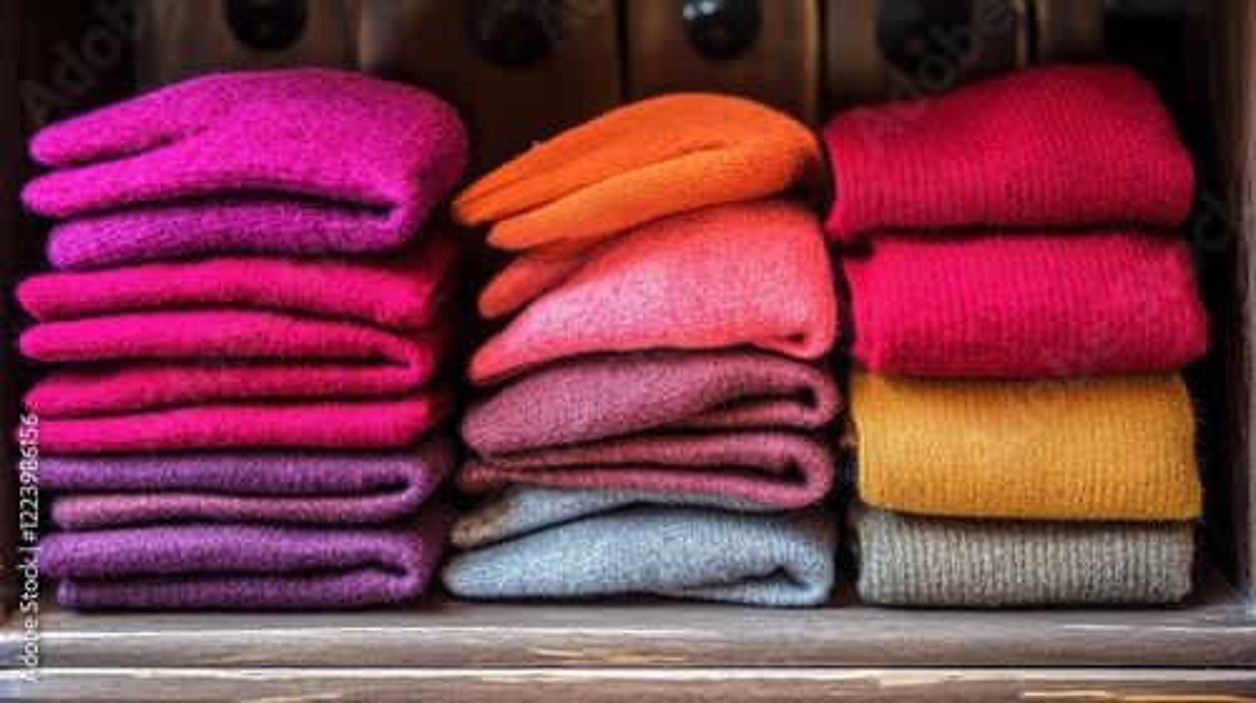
What's the stack of folded knitwear at pixel [244, 342]'s width? Reply in plain English.
It's about 0.24 m across.
How far is the pink knitted fabric at pixel [249, 169] from where the picture was taken? Reply in plain English.
Close to 1.31 m.
Need to know how long the pink knitted fabric at pixel [249, 169] is before moving on. Reply in plain English.
That's around 0.26 m.
how long is the thing, the grey wool folded fabric at pixel [639, 548]
Reply in plain English.
Around 0.22 m, longest side.
